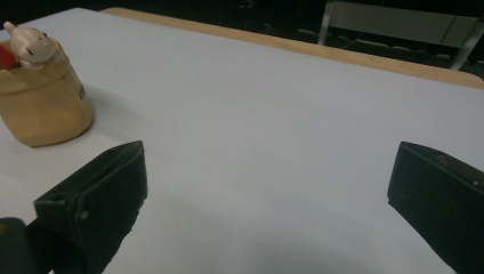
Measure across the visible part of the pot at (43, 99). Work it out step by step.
Physical size ≈ 7.0 cm
Edges: (23, 67), (64, 139)
Apparent size = sqrt((64 - 23)^2 + (139 - 67)^2) = 83 px
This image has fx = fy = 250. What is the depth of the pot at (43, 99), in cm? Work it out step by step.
Distance = focal length * physical size / apparent size = 250 * 7.0 / 83 = 21.1 cm
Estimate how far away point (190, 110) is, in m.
0.28
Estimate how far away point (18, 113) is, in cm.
21.0
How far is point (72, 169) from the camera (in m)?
0.22
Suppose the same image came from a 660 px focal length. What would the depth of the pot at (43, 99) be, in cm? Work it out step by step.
Distance = focal length * physical size / apparent size = 660 * 7.0 / 83 = 55.7 cm
